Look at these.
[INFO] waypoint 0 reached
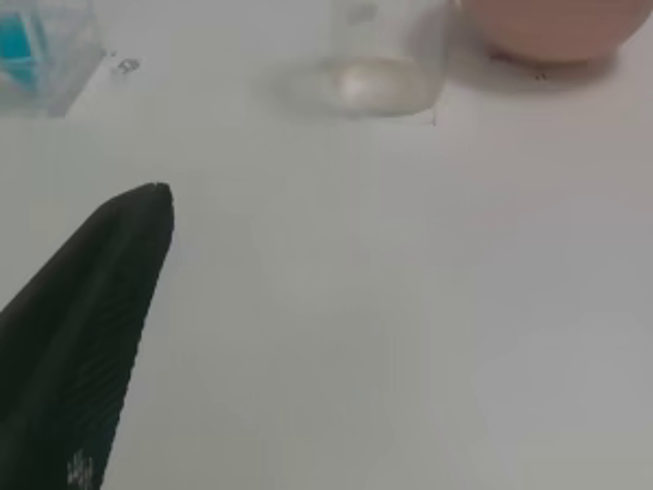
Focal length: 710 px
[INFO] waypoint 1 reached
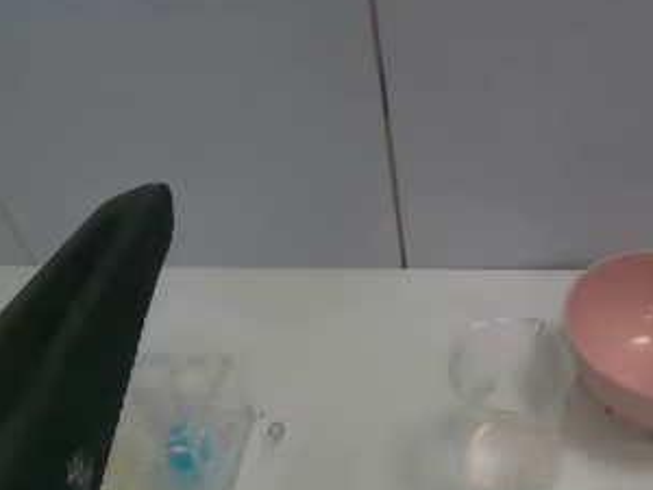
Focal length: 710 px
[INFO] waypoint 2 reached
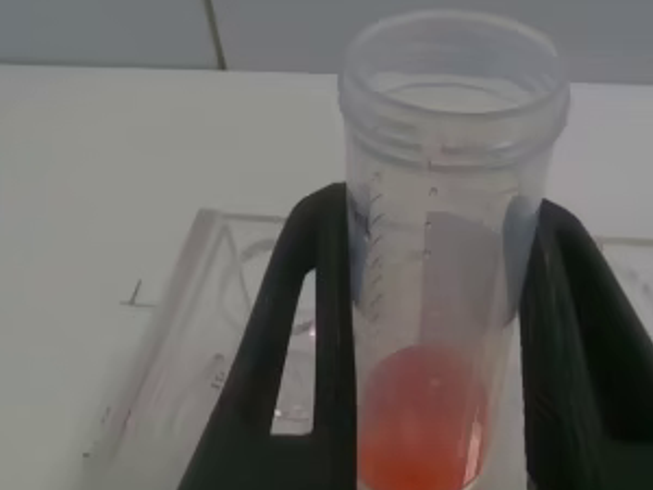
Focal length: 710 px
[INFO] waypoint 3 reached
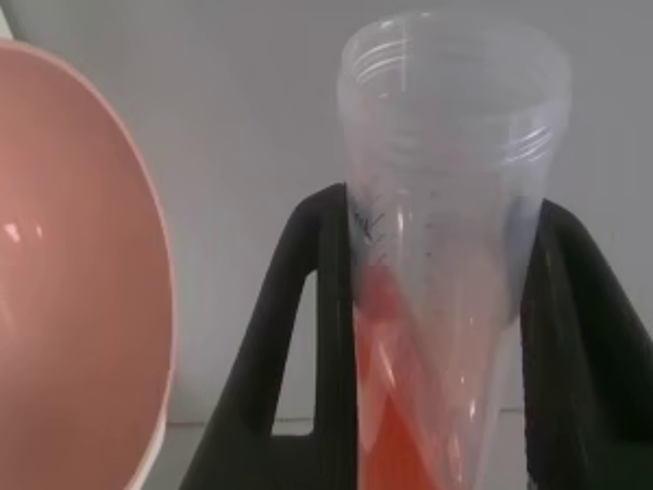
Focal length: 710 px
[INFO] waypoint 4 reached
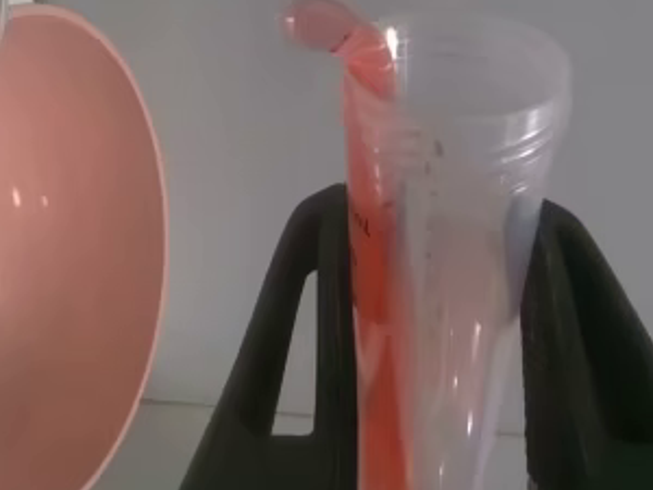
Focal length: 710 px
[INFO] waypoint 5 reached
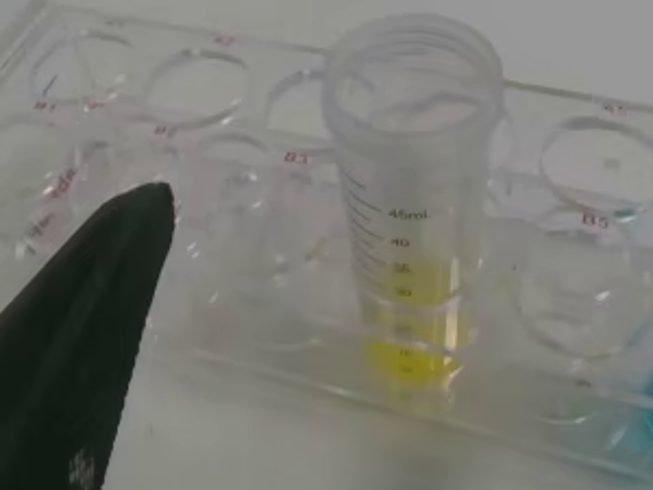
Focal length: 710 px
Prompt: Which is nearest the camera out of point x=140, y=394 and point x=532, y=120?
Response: Point x=140, y=394.

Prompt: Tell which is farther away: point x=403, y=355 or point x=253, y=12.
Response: Point x=253, y=12.

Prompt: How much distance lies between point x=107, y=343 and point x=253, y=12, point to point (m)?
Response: Roughly 0.261 m.

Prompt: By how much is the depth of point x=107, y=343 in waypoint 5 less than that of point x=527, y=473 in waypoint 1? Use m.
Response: 0.384 m.

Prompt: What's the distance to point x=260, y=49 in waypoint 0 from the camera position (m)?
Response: Roughly 0.508 m.

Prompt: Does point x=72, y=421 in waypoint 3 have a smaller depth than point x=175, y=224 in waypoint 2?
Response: Yes.

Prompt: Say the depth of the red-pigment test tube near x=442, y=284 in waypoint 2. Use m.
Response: Roughly 0.112 m.

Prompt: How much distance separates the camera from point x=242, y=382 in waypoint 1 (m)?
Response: Roughly 0.593 m.

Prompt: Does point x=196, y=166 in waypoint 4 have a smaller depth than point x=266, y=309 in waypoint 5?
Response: No.

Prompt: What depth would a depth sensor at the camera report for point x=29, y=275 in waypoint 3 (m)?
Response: Roughly 0.273 m.

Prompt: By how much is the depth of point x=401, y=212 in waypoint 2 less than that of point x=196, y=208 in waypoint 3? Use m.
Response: 0.249 m.

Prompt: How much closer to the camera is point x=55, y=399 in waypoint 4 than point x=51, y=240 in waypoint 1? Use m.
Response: 0.486 m.

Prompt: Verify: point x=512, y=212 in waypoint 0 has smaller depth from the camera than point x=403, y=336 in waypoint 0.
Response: No.

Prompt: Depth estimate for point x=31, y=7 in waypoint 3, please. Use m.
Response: Roughly 0.315 m.

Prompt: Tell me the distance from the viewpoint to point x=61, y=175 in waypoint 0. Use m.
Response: Roughly 0.400 m.

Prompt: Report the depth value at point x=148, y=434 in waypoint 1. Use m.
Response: Roughly 0.522 m.

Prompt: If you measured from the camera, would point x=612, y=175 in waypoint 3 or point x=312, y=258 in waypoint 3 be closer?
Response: Point x=312, y=258 in waypoint 3.

